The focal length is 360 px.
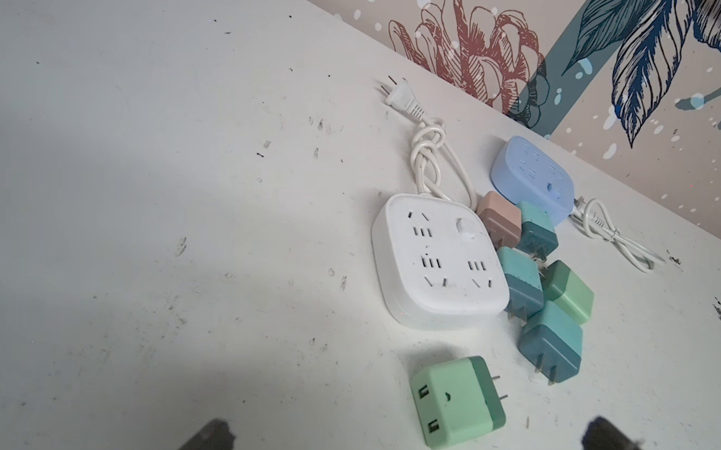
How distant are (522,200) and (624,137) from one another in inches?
13.15

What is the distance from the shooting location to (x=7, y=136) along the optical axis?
0.23m

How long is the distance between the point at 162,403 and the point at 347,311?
0.346ft

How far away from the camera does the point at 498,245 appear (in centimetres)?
32.7

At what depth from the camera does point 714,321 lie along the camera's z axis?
1.416ft

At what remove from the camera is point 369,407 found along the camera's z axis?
210mm

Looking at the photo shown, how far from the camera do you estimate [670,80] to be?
0.49m

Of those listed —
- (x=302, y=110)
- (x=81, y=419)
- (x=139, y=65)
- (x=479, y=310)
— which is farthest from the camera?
(x=302, y=110)

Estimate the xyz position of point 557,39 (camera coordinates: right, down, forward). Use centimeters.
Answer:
(27.8, -24.4, 48.1)

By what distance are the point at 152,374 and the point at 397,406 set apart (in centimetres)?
12.9

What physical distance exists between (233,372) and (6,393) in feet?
0.27

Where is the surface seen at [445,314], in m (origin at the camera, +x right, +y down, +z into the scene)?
(0.057, 0.055, 0.235)

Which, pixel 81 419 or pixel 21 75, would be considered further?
pixel 21 75

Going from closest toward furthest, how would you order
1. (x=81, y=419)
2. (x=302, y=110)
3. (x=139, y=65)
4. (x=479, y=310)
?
(x=81, y=419)
(x=479, y=310)
(x=139, y=65)
(x=302, y=110)

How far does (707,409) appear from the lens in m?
0.32

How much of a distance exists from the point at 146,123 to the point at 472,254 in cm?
24.7

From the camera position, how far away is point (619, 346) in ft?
1.08

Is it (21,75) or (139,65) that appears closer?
(21,75)

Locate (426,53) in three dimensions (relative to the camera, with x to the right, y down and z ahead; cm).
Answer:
(9.8, -23.1, 51.8)

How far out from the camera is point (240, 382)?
19.6 centimetres

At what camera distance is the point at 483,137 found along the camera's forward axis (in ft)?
1.51

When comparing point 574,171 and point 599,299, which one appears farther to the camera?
point 574,171

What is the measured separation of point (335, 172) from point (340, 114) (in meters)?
0.08
